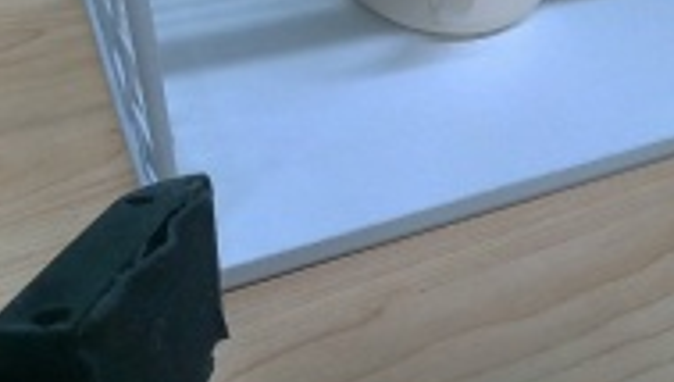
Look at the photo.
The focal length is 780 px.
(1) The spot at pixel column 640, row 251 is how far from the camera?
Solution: about 24.5 centimetres
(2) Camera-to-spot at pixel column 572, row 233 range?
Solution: about 24.8 centimetres
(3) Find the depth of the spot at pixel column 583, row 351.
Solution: about 22.0 centimetres
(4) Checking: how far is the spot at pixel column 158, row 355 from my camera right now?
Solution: about 8.3 centimetres
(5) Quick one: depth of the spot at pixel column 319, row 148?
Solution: about 24.5 centimetres
